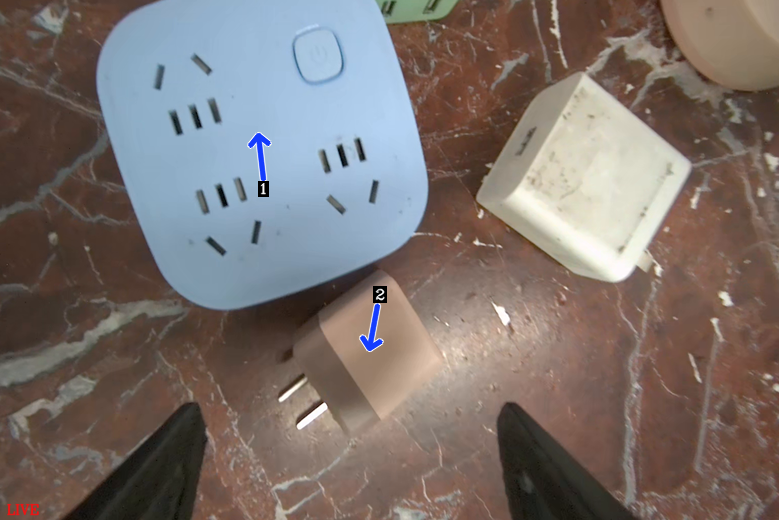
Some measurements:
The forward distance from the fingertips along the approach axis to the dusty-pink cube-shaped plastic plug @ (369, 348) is 3.4 centimeters.
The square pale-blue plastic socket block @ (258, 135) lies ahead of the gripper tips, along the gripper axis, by 5.4 centimeters.
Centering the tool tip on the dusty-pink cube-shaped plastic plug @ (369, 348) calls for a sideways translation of 0.7 centimeters to the right.
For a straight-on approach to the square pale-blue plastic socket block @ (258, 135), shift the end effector 3.0 centimeters to the left and 6.3 centimeters up.
